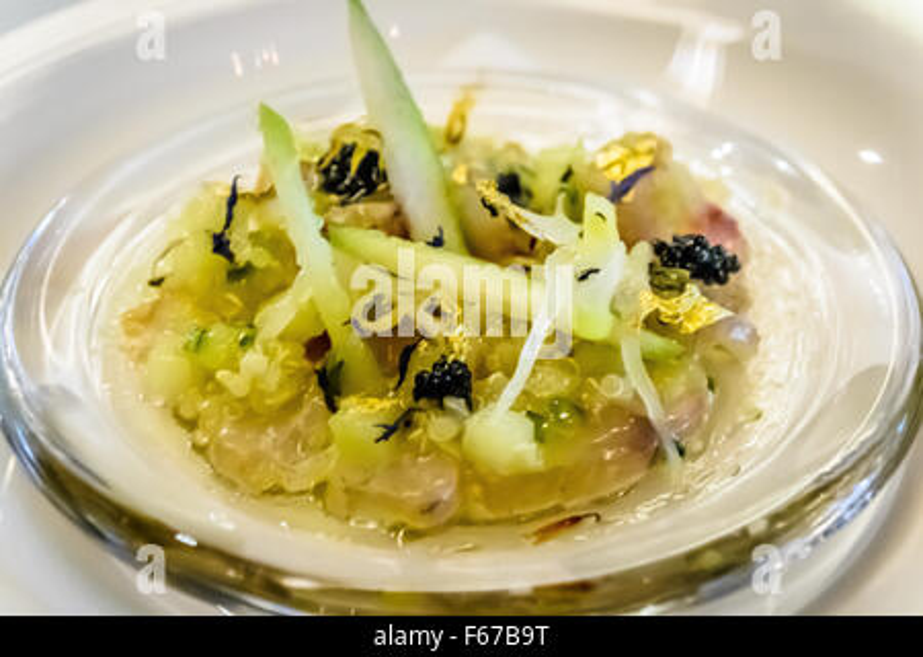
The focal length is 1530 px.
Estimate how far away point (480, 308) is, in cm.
21.0
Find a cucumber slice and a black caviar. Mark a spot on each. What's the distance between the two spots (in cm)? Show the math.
Cucumber slice: at (316, 255), depth ≈ 21.4 cm
Black caviar: at (698, 257), depth ≈ 22.1 cm
Gap across the image ≈ 5.4 cm
Depth gap = 22.1 - 21.4 = 0.7 cm
Total distance = sqrt(gap across the image^2 + depth gap^2) = sqrt(5.4^2 + 0.7^2) = 5.4 cm
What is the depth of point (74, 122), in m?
0.291
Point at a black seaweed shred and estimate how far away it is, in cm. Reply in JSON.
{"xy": [222, 235], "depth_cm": 22.4}
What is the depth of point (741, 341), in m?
0.220
